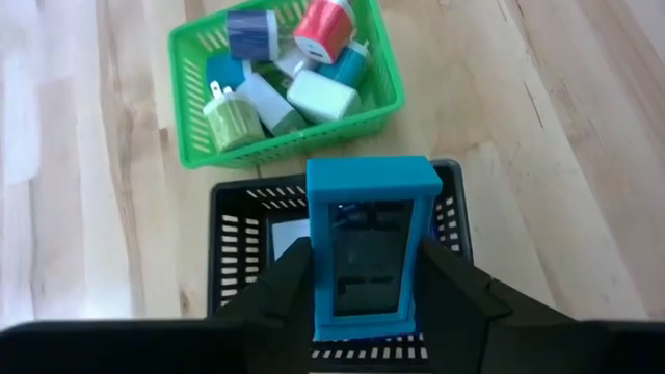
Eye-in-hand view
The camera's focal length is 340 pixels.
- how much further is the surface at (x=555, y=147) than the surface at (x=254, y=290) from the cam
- About 16.2 centimeters further away.
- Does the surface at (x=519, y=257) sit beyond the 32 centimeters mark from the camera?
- no
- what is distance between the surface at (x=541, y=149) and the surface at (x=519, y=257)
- About 7.7 centimeters, straight-line.
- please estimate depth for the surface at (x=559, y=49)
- Its depth is about 24.4 centimeters.
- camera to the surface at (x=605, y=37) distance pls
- 23.9 centimeters, roughly.
